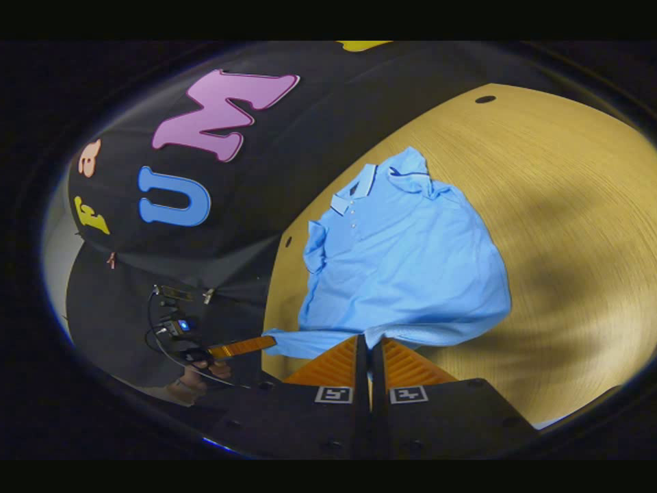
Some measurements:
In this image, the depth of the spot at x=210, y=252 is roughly 851 mm.
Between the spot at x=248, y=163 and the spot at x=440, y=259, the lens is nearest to the spot at x=440, y=259.
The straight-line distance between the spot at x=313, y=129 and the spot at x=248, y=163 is 229 mm.
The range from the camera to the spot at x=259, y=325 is 1197 mm.
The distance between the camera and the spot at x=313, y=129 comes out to 483 mm.
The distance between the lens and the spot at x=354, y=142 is 542 mm.
